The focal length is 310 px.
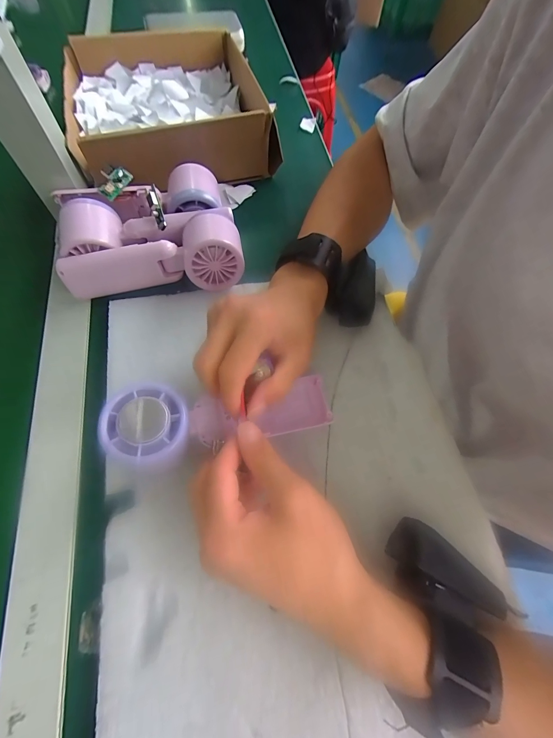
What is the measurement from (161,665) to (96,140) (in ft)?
1.416

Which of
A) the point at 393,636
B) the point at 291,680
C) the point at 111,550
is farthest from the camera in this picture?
the point at 111,550

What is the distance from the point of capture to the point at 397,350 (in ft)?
0.971

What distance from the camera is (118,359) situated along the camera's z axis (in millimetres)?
279

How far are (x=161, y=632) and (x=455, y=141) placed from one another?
0.428 m

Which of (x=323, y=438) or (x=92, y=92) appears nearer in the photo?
(x=323, y=438)

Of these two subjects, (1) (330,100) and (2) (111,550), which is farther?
(1) (330,100)

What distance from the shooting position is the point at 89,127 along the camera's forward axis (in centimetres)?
35.4

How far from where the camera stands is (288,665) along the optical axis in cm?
19.7

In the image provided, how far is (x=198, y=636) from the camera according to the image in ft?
0.663

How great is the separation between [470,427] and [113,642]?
0.311m

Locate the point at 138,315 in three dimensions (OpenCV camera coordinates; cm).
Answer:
(-13.1, -5.1, 29.8)

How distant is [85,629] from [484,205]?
1.344 feet

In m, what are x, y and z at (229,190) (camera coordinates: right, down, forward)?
(-0.058, -0.217, 0.380)

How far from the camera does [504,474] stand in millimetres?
253

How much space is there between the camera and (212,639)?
0.202 m

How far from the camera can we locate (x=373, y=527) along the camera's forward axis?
0.738 ft

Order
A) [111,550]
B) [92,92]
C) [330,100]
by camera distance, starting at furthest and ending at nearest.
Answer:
[330,100]
[92,92]
[111,550]

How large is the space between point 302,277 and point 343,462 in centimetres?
15.7

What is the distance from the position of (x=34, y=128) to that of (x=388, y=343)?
0.365 meters

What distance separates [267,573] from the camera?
158mm

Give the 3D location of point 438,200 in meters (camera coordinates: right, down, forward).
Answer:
(0.163, -0.169, 0.314)
